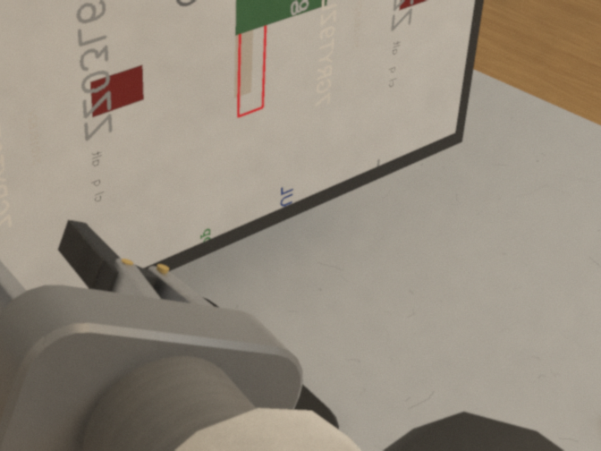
<question>What distance is the spot at pixel <122, 382> from the camera at? Round it. Tell me briefly.</question>
<answer>33 cm or so.</answer>
<question>What distance is the spot at pixel <520, 103> from the camera at? Round it. Tell me briefly.</question>
<answer>107 cm or so.</answer>
<question>What distance is the spot at pixel <301, 184> from the camera at? Round it. Tell me briefly.</question>
<answer>71 cm or so.</answer>
<question>What distance is the spot at pixel <537, 73> from the camera at? Round it. Tell me briefly.</question>
<answer>233 cm or so.</answer>
<question>What distance is the spot at pixel <250, 366> from the camera at? Round it. Tell me briefly.</question>
<answer>36 cm or so.</answer>
<question>What distance is the spot at pixel <428, 144> from the camera at? Round it. Tell me briefly.</question>
<answer>78 cm or so.</answer>
